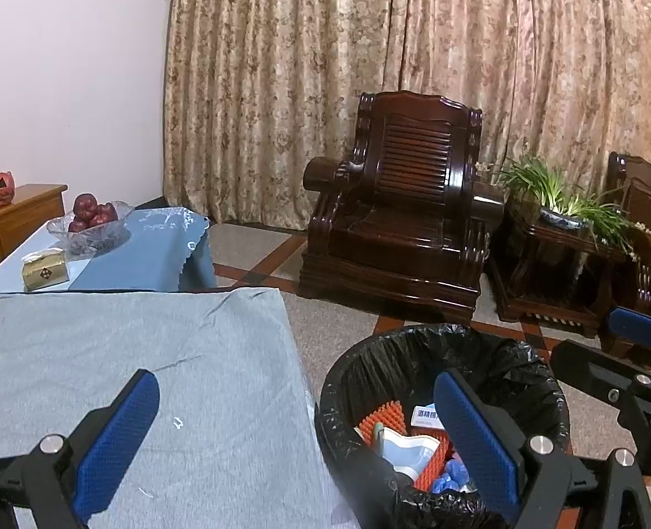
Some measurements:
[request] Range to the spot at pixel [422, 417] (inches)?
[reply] Close to 18.5 in.
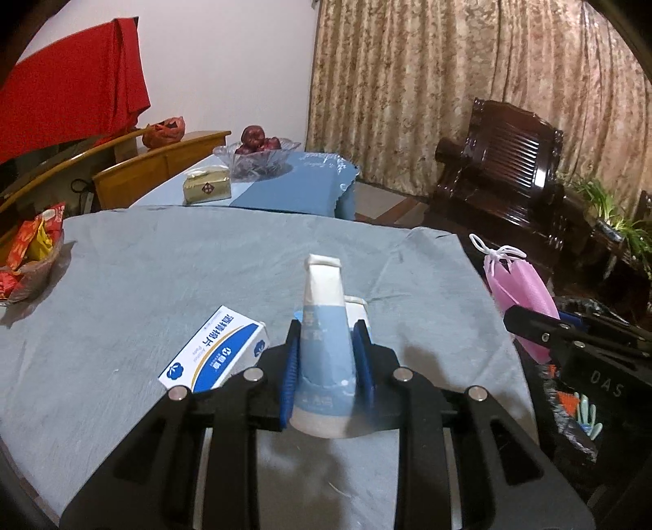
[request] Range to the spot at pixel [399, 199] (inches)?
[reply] Close to 77.2 in.
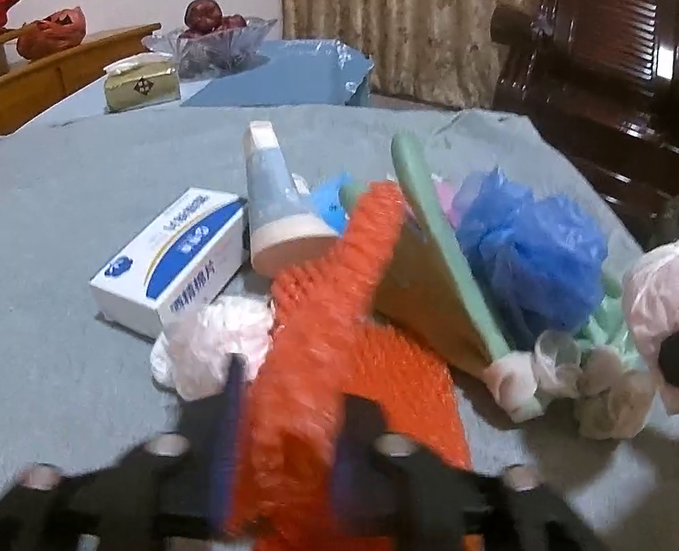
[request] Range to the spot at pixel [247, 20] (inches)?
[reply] Close to 29.5 in.
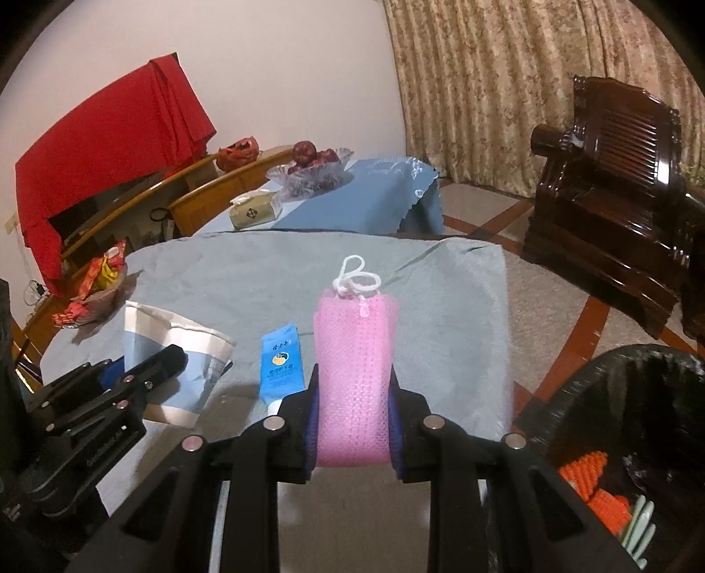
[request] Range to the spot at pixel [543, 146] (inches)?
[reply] Close to 30.5 in.
